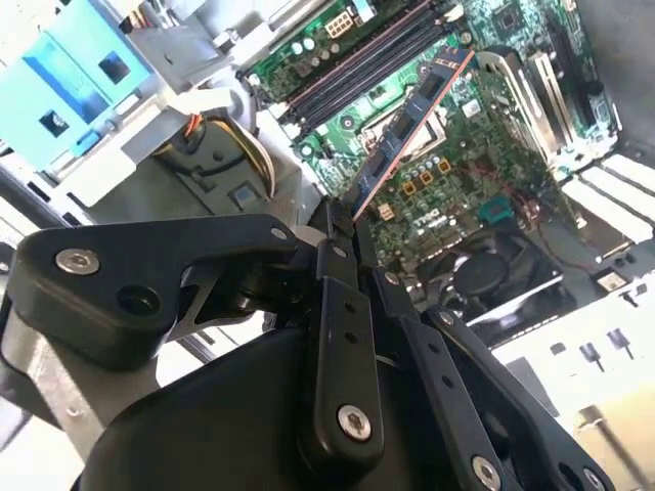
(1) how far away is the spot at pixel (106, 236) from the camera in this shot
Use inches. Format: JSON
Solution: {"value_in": 3.0}
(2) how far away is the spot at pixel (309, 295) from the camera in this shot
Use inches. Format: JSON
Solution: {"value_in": 4.0}
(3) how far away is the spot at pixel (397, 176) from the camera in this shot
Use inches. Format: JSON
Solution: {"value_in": 14.8}
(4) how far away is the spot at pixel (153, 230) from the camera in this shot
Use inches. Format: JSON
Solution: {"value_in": 3.4}
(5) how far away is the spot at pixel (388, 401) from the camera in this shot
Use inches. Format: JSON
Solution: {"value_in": 3.1}
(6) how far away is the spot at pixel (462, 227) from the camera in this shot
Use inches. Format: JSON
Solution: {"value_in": 15.9}
